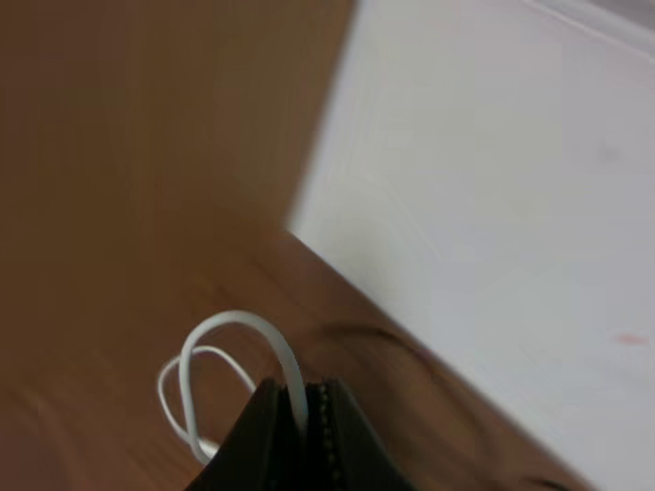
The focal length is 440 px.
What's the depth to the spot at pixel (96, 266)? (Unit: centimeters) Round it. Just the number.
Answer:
35
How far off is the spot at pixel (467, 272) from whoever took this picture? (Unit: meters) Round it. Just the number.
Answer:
0.46
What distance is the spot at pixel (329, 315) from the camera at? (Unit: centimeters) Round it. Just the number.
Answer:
53
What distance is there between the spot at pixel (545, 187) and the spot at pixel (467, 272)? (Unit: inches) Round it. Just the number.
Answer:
5
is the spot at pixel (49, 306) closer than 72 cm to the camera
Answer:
Yes.
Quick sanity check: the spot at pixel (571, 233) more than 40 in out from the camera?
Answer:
No.
